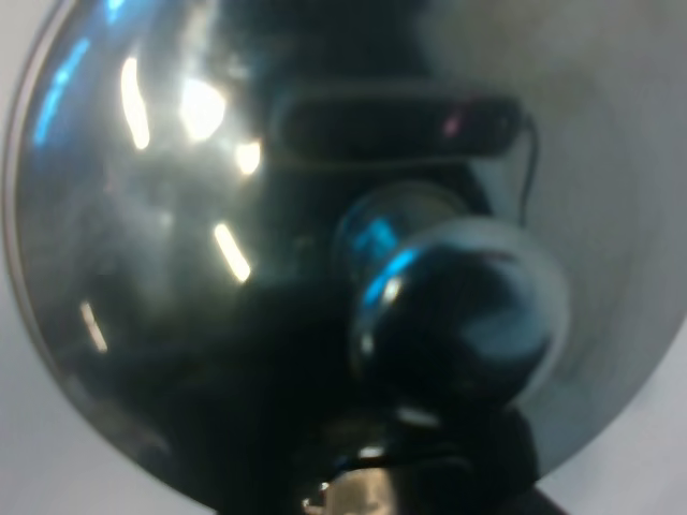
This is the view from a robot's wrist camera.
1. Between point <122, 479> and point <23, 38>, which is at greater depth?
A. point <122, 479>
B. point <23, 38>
A
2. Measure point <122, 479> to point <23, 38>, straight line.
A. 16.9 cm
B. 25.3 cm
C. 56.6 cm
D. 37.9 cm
A
